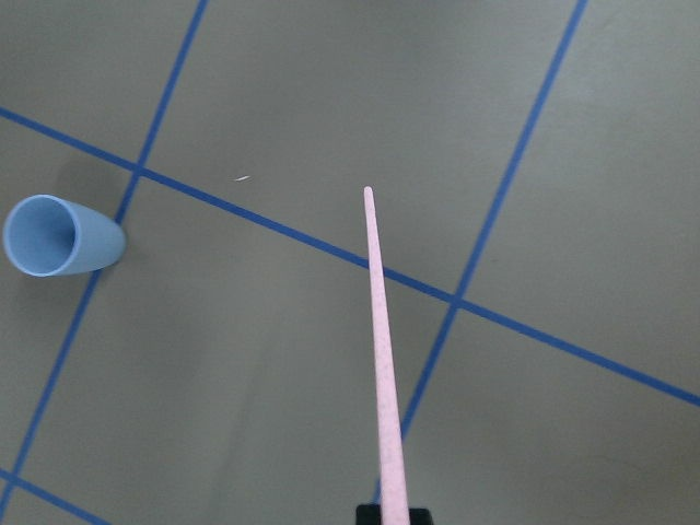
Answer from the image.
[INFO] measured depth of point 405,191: 558 millimeters.
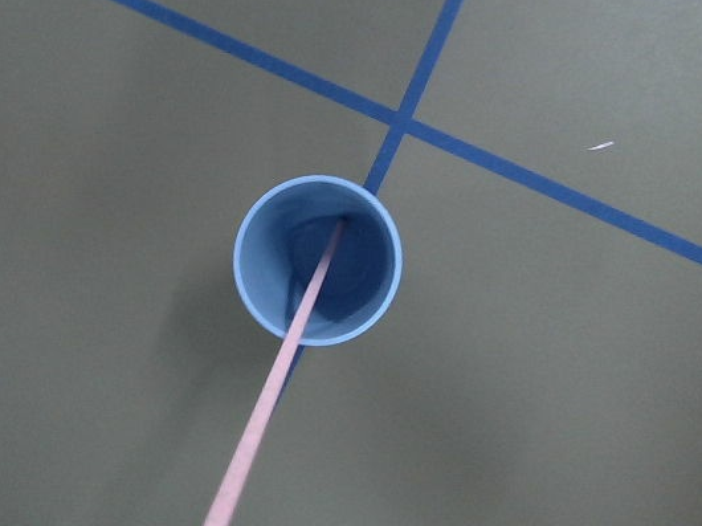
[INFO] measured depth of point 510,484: 392 millimeters.
